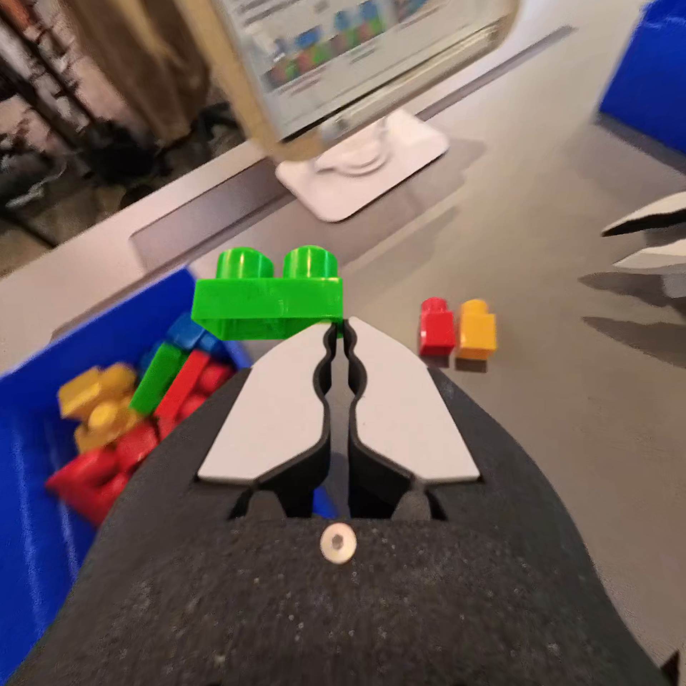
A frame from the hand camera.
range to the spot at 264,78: 24.4 cm
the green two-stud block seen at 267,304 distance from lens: 12.1 cm
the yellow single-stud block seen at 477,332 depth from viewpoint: 28.1 cm
